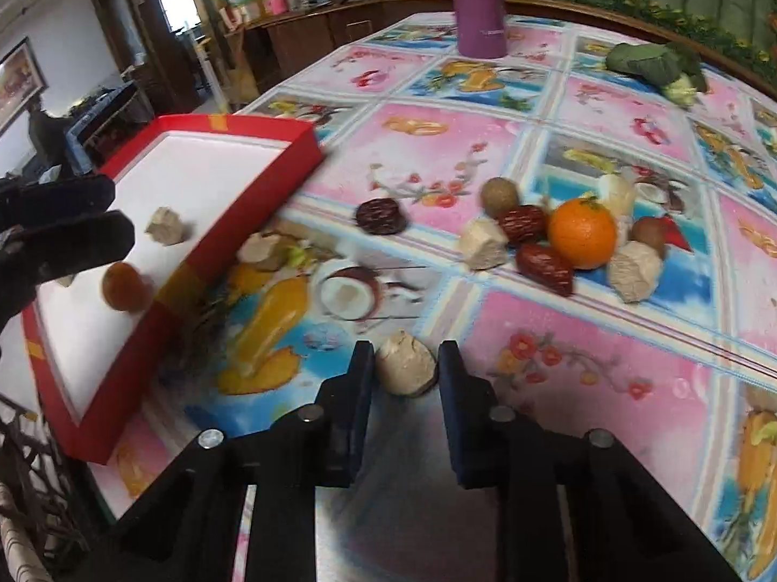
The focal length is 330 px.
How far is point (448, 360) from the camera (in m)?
0.104
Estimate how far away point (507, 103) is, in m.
0.251
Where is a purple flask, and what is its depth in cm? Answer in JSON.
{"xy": [486, 7], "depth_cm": 28.1}
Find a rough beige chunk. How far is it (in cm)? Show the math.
Position in the image: (405, 364)
Edges: (382, 345), (427, 390)
Size in pixels = sqrt((427 - 382)^2 + (390 - 345)^2) = 64 px
Physical size: about 2.4 cm
Distance from the camera = focal length * physical size / size in pixels = 330 * 2.4 / 64 = 12.4 cm
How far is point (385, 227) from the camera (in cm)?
17.1
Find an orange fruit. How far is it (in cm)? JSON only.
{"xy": [582, 228], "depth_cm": 12.9}
